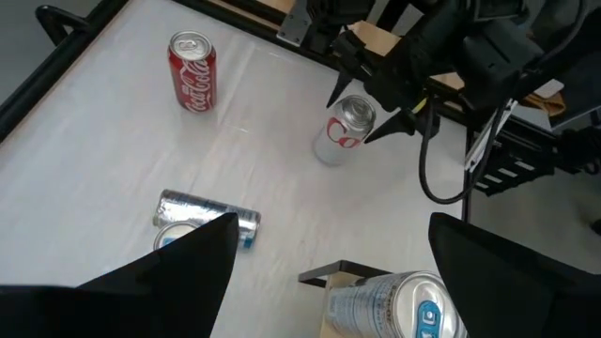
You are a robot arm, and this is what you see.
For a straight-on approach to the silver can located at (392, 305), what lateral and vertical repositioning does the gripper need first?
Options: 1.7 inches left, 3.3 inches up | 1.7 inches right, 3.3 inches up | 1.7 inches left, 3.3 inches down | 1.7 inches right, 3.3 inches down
1.7 inches right, 3.3 inches down
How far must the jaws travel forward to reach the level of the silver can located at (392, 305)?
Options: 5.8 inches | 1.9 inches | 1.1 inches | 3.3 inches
1.9 inches
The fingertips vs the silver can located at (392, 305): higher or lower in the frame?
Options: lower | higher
higher
